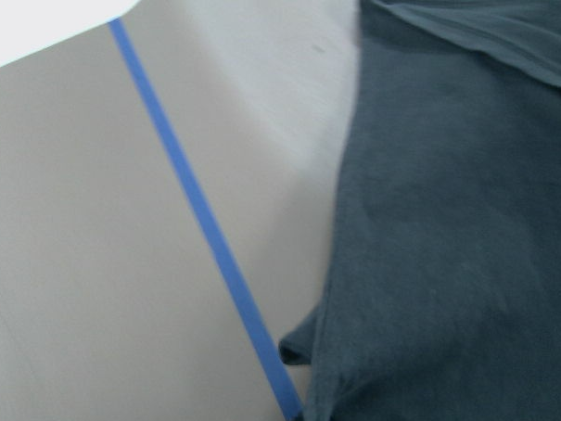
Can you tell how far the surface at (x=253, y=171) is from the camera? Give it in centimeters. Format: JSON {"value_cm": 27.0}
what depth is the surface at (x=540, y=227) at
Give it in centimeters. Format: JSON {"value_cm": 23.1}
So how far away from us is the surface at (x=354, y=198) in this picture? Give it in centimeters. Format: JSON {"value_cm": 25.3}
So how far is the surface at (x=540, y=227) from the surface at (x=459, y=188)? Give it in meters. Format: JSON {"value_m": 0.046}
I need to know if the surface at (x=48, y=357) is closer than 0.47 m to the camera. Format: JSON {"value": true}
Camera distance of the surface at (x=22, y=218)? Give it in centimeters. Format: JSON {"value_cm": 28.1}
